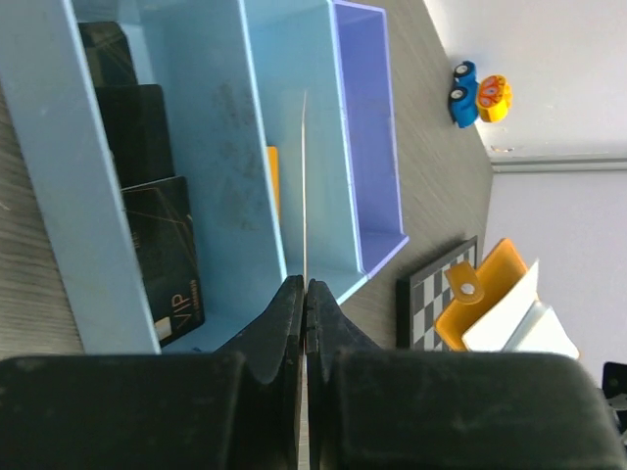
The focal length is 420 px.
From the viewpoint of this photo, point (431, 177) is 59.2 cm away.
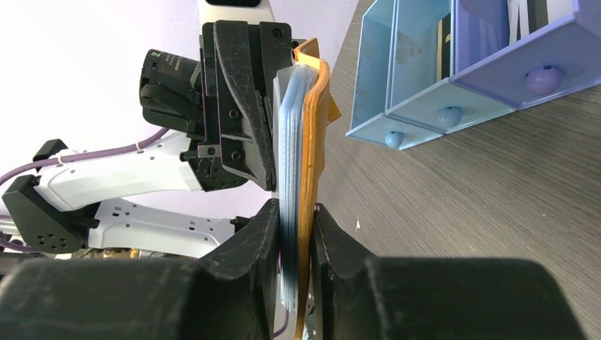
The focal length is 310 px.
From the viewpoint of this photo, point (137, 185) is 35.7 cm away.
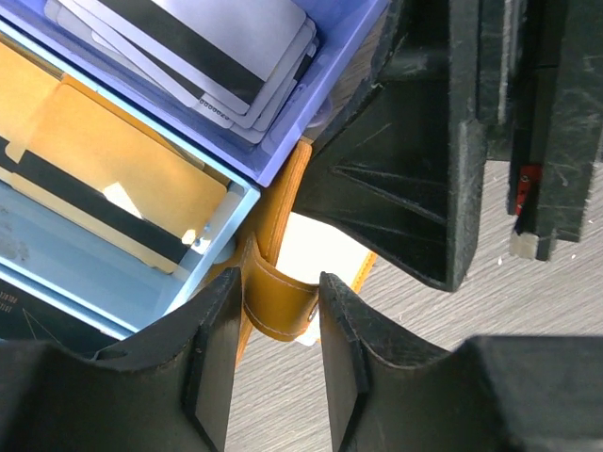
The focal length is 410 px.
From the viewpoint of this photo, point (311, 158) is 14.3 cm away.
